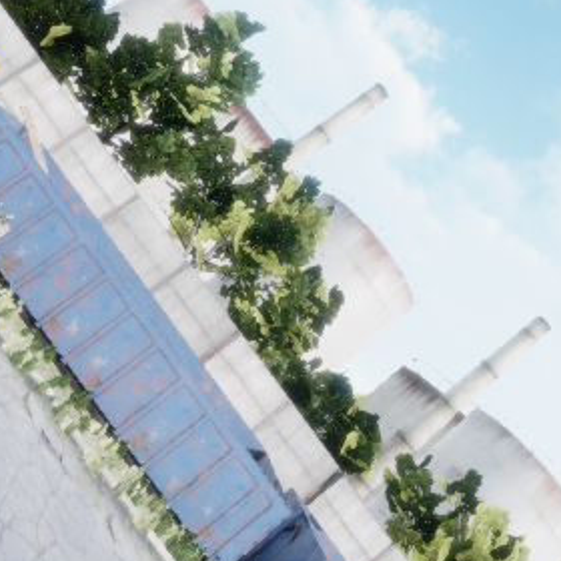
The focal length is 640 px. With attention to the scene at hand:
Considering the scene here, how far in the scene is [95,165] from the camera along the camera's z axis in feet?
69.8

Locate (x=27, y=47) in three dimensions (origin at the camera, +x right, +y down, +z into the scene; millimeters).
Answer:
(-8734, -8036, 20666)

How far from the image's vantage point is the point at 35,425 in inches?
455

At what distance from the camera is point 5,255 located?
47.2 ft

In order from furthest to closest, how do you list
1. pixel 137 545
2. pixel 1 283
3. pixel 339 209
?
1. pixel 339 209
2. pixel 1 283
3. pixel 137 545

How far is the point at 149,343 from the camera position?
49.3 feet

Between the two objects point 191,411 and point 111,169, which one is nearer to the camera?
point 191,411

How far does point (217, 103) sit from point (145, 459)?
1446 centimetres

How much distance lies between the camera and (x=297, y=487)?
906 inches

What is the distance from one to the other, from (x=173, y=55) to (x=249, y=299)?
10.0 metres

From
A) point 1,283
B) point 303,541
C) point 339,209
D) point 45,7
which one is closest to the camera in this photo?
point 1,283

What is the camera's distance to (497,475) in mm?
57936

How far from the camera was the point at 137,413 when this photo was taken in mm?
15039

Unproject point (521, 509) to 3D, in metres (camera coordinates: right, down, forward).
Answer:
(19.48, 17.94, 56.94)

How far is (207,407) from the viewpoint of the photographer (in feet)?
50.1

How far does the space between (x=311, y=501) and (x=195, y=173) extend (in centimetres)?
1261

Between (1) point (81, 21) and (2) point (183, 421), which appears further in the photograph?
(1) point (81, 21)

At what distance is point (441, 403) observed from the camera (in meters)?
57.3

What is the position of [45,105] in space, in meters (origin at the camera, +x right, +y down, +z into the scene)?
(-8.06, -6.03, 20.89)

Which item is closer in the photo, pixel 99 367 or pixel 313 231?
pixel 99 367

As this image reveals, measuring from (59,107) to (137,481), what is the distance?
12.9 m

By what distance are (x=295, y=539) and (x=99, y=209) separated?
38.1ft

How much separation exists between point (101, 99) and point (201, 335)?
984 cm
